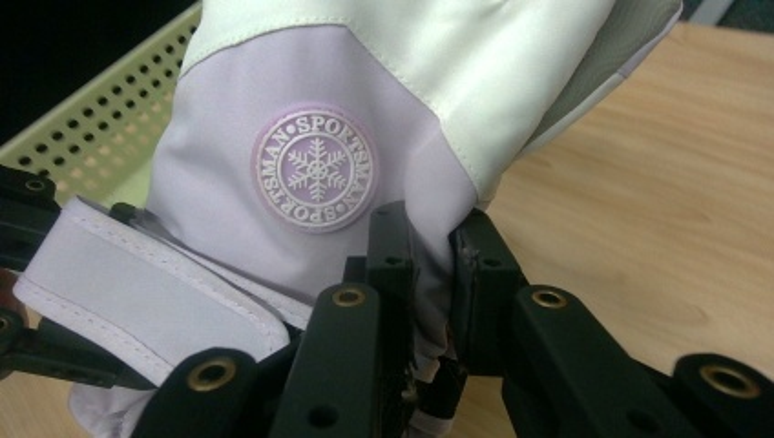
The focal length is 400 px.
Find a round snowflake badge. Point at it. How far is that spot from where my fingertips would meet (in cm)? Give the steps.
Where the fingertips would meet: pixel (417, 249), depth ~ 11.2 cm
Round snowflake badge: pixel (314, 163), depth ~ 9.3 cm
Ahead = object depth - fingertip depth = 9.3 - 11.2 = -1.9 cm
Right of the fingertips ~ -2.6 cm
Down from the fingertips ~ -2.2 cm
Total distance = sqrt(ahead**2 + right**2 + down**2) = sqrt((-1.9)**2 + (-2.6)**2 + (-2.2)**2) = 3.9 cm
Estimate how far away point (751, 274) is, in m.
0.217
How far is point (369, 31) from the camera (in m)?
0.086
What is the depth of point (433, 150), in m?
0.093
